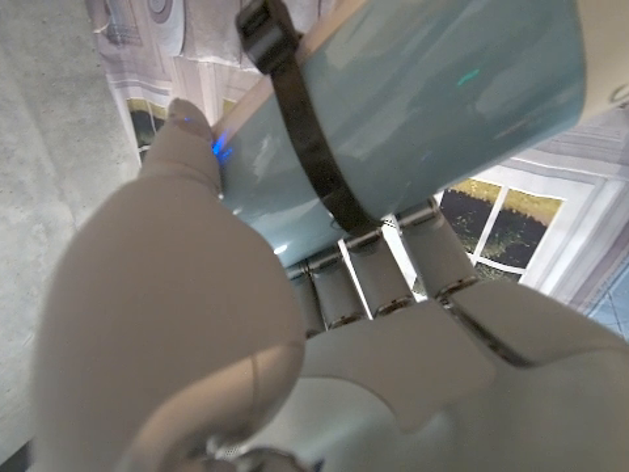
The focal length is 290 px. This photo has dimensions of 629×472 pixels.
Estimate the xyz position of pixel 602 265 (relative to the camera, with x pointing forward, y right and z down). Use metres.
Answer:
(0.456, 0.436, 0.042)

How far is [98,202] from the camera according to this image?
0.946 meters

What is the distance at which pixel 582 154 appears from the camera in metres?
0.409

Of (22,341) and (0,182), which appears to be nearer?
(0,182)

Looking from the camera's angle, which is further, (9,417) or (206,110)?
(9,417)

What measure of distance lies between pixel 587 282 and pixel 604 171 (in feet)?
0.553

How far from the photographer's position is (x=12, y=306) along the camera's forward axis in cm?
81.5

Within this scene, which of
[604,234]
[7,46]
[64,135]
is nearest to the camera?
[604,234]

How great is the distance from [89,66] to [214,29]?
43.0cm

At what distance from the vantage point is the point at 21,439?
976 mm

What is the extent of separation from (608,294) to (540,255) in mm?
109

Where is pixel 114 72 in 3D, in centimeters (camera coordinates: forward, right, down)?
(77.7, -53.6, -40.0)

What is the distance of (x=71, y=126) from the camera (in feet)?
2.590

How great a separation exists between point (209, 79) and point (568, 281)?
790 millimetres

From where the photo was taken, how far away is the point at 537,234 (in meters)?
0.473

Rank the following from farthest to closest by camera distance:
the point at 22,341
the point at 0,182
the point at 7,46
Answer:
the point at 22,341 → the point at 0,182 → the point at 7,46

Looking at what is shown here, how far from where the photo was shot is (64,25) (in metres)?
0.702

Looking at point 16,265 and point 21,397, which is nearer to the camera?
point 16,265

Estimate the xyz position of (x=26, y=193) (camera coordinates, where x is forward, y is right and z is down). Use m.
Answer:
(0.753, -0.763, -0.103)

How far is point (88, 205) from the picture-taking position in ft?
3.001

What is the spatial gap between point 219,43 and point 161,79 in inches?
8.31

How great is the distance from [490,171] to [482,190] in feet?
0.098

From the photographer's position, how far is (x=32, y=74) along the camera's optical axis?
0.679 metres
